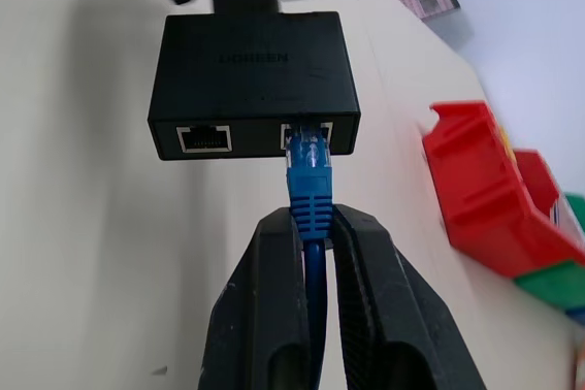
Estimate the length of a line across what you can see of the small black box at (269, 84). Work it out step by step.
True size: about 5.8 cm
Edge pixels: (154, 88), (353, 82)
Size in pixels = sqrt((353 - 154)^2 + (88 - 82)^2) = 199 px
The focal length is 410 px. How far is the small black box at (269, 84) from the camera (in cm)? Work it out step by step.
Depth = focal length * true size / size in pixels = 410 * 5.8 / 199 = 11.9 cm
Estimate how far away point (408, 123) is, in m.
0.46
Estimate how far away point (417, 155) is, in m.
0.43
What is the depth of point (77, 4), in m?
0.21
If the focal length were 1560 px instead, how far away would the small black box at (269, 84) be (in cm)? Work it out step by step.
Depth = focal length * true size / size in pixels = 1560 * 5.8 / 199 = 45.5 cm
